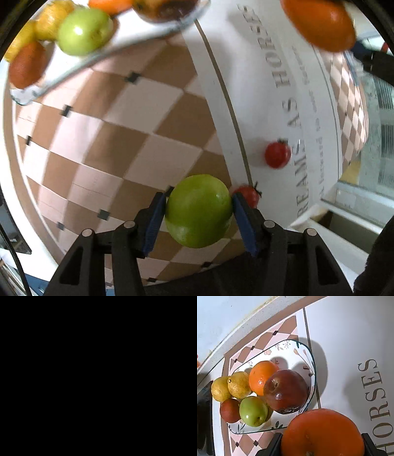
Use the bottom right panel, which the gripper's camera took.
How far into the scene is the patterned plate near (313, 377), counting from the camera? No need to be exact. Answer: 9 inches
Could you estimate how far the spot at (367, 376) is from the camera? No need to be exact. Answer: 8 inches
How far do you reckon the spot at (335, 445) is from the patterned plate near (313, 377)? No need to be exact. Answer: 6 inches
How far would I have to move to get from the spot at (383, 447) to the spot at (225, 314) in a straight line? No need to be exact. Answer: 18 inches
Compared with the spot at (335, 445), is the spot at (383, 447) closer to the camera? (yes/no) Answer: no
How far does the camera sit from the spot at (305, 355)? No need to be exact. Answer: 10 inches
